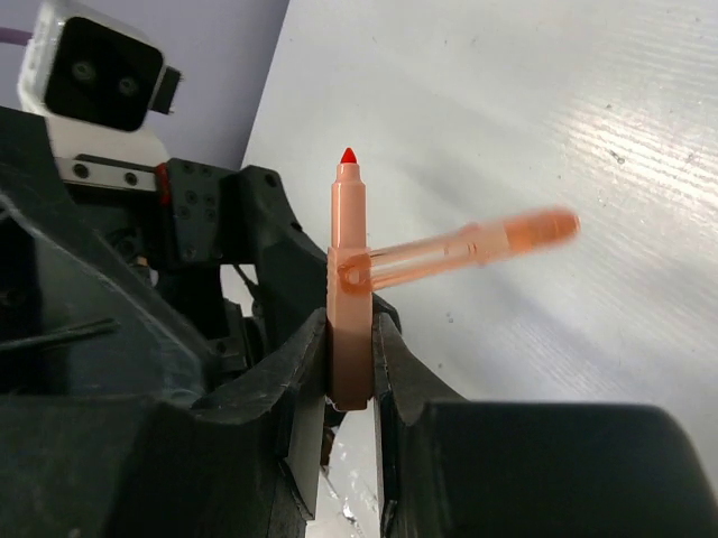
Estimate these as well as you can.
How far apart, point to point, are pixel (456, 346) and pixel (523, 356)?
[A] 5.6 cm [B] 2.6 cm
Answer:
[A] 5.6 cm
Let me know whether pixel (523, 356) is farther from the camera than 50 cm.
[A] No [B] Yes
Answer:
[A] No
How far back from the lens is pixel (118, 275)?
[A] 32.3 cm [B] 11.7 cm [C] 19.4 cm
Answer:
[B] 11.7 cm
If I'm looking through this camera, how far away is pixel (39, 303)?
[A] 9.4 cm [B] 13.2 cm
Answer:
[B] 13.2 cm
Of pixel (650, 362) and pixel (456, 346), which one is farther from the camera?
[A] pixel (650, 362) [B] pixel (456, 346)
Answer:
[B] pixel (456, 346)
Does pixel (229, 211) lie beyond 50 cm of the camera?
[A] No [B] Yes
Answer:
[A] No
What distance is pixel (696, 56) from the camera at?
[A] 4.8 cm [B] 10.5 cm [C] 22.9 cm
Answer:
[C] 22.9 cm
